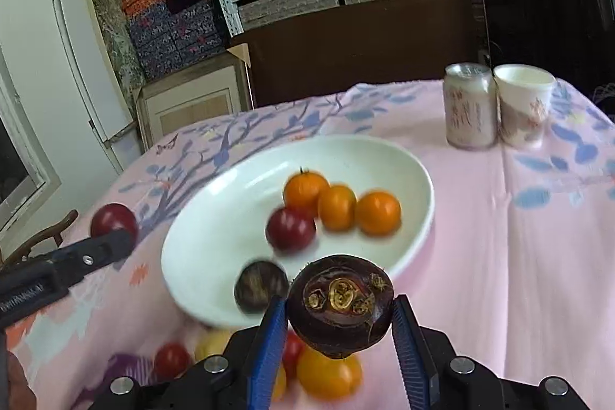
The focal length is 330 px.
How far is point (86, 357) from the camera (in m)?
0.237
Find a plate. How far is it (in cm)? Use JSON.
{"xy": [217, 234], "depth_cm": 32.6}
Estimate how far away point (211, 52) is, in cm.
120.7
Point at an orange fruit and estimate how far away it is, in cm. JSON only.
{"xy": [378, 208], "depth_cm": 25.8}
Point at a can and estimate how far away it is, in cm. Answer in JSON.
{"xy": [468, 82], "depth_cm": 31.0}
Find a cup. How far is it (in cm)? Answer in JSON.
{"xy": [524, 89], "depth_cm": 28.1}
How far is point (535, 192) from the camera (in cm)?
27.1
